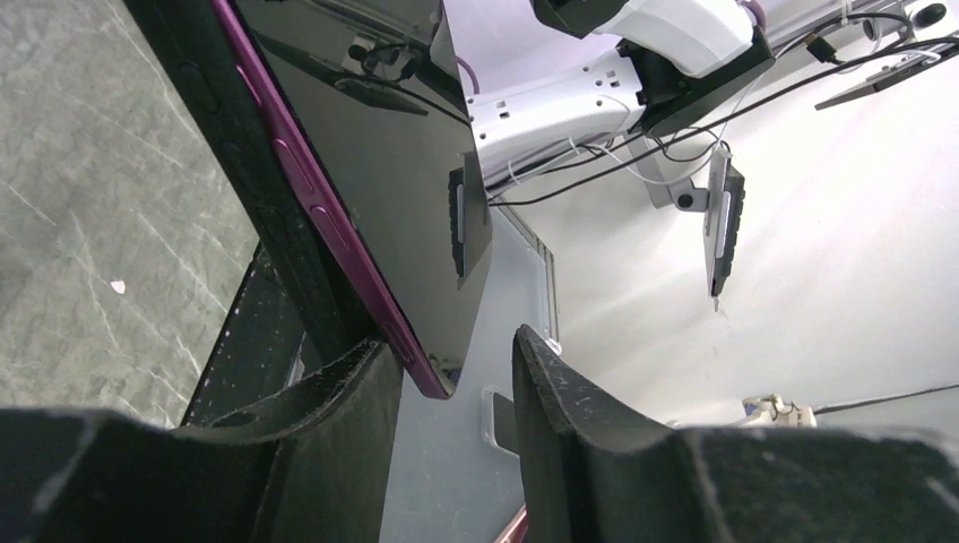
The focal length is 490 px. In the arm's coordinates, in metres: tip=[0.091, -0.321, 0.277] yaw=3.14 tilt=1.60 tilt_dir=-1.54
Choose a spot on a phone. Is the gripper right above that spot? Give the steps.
Phone: pixel (334, 127)
Where the gripper would land: (447, 336)
Gap right in the picture ≈ -0.070 m
Gap up in the picture ≈ 0.000 m
Picture right, in the arm's axes = (cos(yaw), sin(yaw)) = (cos(3.14), sin(3.14)) = (-1.000, 0.002)
Picture up, in the arm's axes = (-sin(yaw), cos(yaw)) = (-0.002, -1.000)
Move = gap right × picture right + gap up × picture up = -0.070 × (-1.000, 0.002) + 0.000 × (-0.002, -1.000) = (0.070, 0.000) m
Target = tip + move = (0.091, -0.321) + (0.070, 0.000) = (0.161, -0.321) m
Length of the move = √(0.070² + 0.000²) = 0.070 m
Lined up (within 0.02 m)? 0.070 ≥ 0.02, so no
